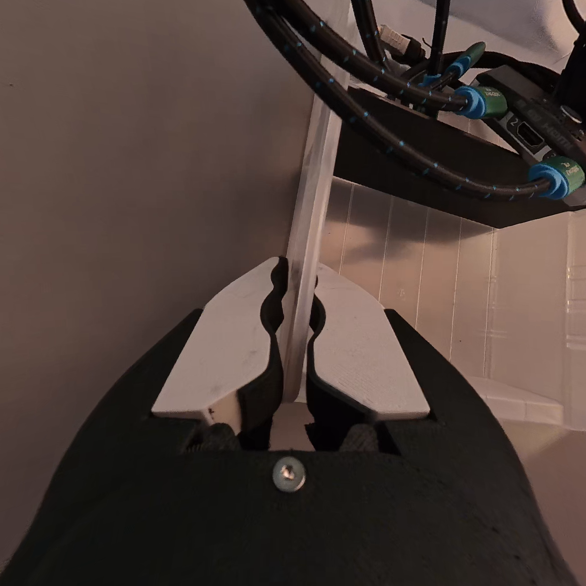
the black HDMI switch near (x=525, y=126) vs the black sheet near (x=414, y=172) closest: black sheet
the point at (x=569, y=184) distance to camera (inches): 4.7
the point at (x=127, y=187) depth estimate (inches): 6.7
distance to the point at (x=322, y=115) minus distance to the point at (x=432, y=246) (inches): -4.2
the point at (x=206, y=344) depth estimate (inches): 3.3
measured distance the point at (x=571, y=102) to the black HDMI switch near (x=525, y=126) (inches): 2.0
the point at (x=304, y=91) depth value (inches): 8.0
